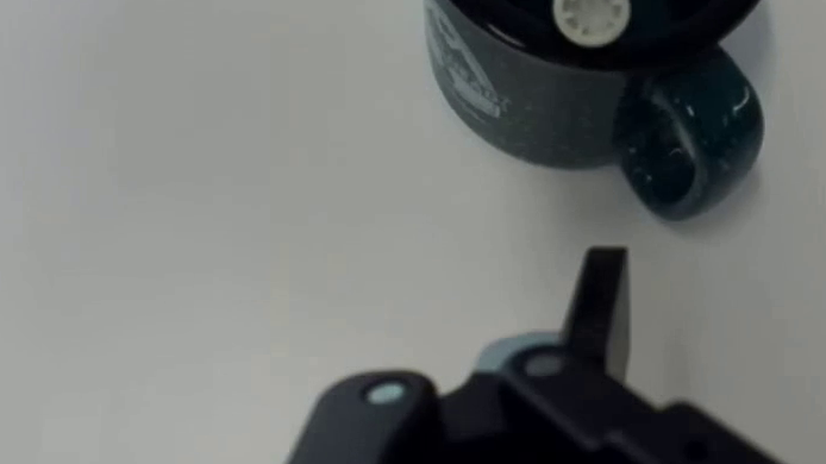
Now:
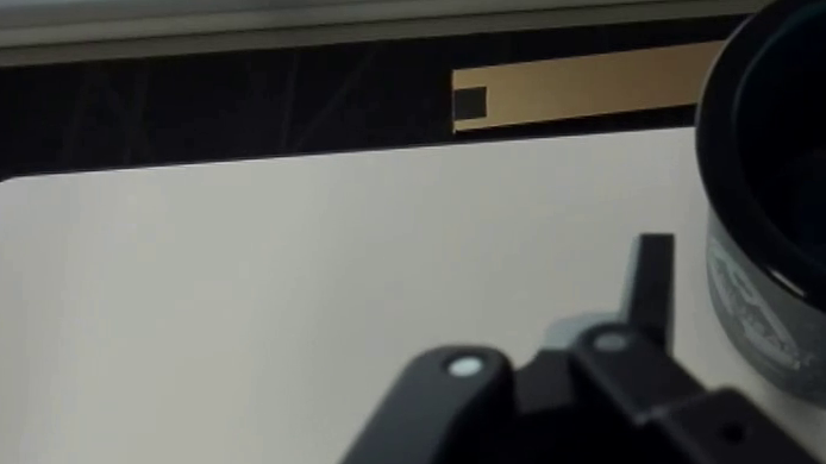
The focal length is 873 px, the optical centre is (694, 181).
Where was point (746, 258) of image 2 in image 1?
[448, 0]
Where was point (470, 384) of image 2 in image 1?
on the gripper
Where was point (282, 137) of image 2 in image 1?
out of view
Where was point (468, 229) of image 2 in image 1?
out of view
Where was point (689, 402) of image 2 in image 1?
on the gripper
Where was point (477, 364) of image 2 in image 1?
on the gripper
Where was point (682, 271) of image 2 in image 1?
[405, 34]
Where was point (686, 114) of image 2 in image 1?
out of view
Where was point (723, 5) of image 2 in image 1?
out of view
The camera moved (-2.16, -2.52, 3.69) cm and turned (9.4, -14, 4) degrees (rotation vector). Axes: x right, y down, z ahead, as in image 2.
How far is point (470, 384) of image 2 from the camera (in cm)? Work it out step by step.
In image 1: it moves with the camera, so can't triangulate
Estimated depth ≈ 10.8 cm
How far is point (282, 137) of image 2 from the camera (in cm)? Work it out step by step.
In image 1: out of view, so can't triangulate
Estimated depth ≈ 119.4 cm
